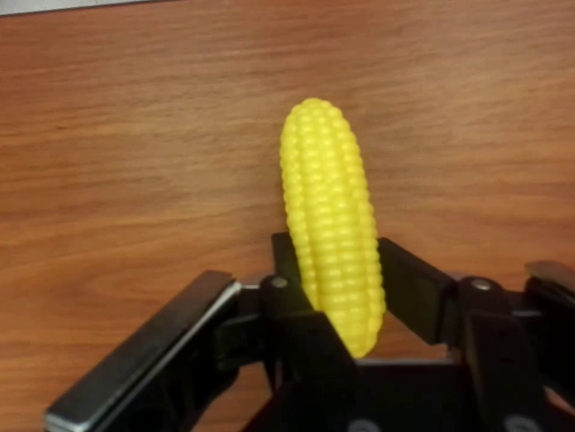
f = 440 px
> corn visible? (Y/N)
Y.
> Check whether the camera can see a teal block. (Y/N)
N.
